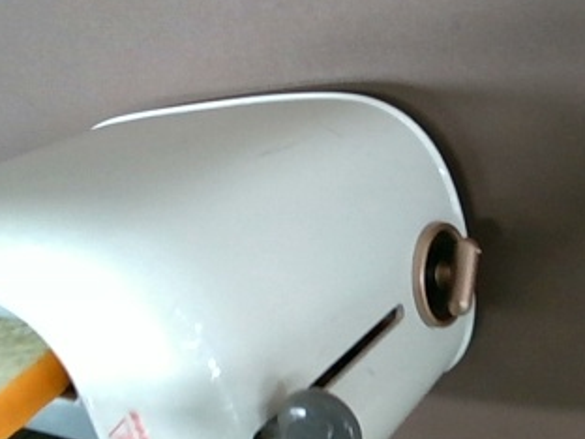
### For the button seen at [319, 428] and the copper-coloured dial seen at [443, 272], whose distance to the camera is larger?
copper-coloured dial

### Which object has the greater depth, the spot at pixel [319, 259] or the spot at pixel [525, 175]?
spot at pixel [525, 175]

### How far into the scene is the spot at pixel [104, 419], counting from the camera? Report lengths in cm. Number only.
20.5

